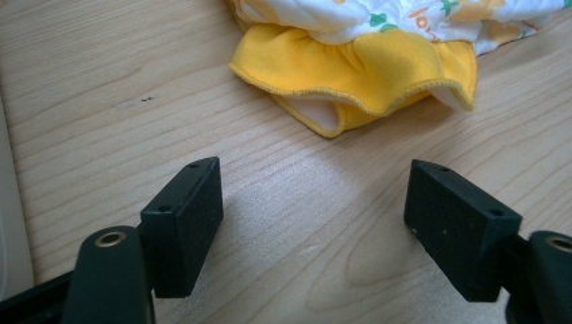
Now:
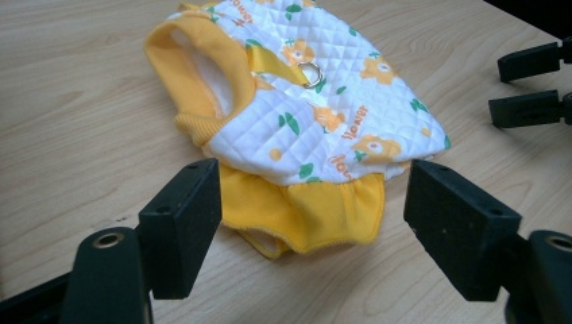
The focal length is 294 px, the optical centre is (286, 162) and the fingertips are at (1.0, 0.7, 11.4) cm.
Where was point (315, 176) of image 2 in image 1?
[390, 23]
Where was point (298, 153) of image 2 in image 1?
[366, 1]
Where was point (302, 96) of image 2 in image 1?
out of view
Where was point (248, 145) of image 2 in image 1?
out of view
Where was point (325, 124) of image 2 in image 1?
out of view
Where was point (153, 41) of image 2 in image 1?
out of view
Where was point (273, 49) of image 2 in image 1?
out of view
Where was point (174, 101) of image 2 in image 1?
out of view
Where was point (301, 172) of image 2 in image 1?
[372, 20]
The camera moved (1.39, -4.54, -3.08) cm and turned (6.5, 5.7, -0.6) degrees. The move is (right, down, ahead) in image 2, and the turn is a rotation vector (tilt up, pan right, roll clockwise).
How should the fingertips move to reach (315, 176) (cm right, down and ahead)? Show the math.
In image 1: (390, 23)
Lens distortion: small
Corrected for the turn = (390, 23) rotated by (-6.5, -5.7, 0.6) degrees = (355, 66)
Shift in y = 66 − 176 = -110 px
Pixels from centre = 66 − 162 = -96 px
Depth = (focal length × move down − pixels from centre × move ahead) ÷ shift = (294 × (-4.54) − (-96) × (-3.08)) ÷ (-110) = (-1334.76 − 295.68) ÷ (-110) = -1630.44 ÷ (-110) = 14.8 cm
Right of the camera = (x − centre x) × depth ÷ focal length = (315 − 286) × 14.8 ÷ 294 = 1.5 cm
Down from the camera = (y − centre y) × depth ÷ focal length = (176 − 162) × 14.8 ÷ 294 = 0.7 cm
From the fingertips = (right, down, depth) − fingertips = (1.5, 0.7, 14.8) − (1.0, 0.7, 11.4) = (0.5, 0.0, 3.4) cm
Is that point where the fingertips would close? no
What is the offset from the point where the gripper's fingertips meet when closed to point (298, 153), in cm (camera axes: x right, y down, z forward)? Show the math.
In image 1: (366, 1)
Lens distortion: small
Corrected for the turn = (366, 1) rotated by (-6.5, -5.7, 0.6) degrees = (333, 45)
Shift in y = 45 − 153 = -108 px
Pixels from centre = 45 − 162 = -117 px
Depth = (focal length × move down − pixels from centre × move ahead) ÷ shift = (294 × (-4.54) − (-117) × (-3.08)) ÷ (-108) = (-1334.76 − 360.36) ÷ (-108) = -1695.12 ÷ (-108) = 15.7 cm
Right of the camera = (x − centre x) × depth ÷ focal length = (298 − 286) × 15.7 ÷ 294 = 0.6 cm
Down from the camera = (y − centre y) × depth ÷ focal length = (153 − 162) × 15.7 ÷ 294 = -0.5 cm
From the fingertips = (right, down, depth) − fingertips = (0.6, -0.5, 15.7) − (1.0, 0.7, 11.4) = (-0.4, -1.2, 4.3) cm
Is that point where the fingertips would close? no
